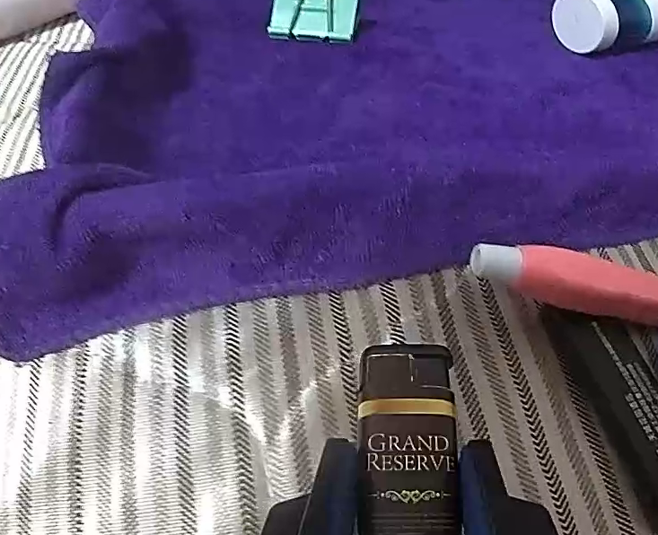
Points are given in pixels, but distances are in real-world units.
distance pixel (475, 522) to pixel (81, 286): 11.9 cm
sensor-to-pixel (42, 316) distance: 14.6 cm
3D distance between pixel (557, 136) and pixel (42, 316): 20.3 cm
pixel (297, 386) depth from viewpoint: 14.8 cm
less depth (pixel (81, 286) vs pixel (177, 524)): Pixel (177, 524)
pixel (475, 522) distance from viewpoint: 8.8 cm
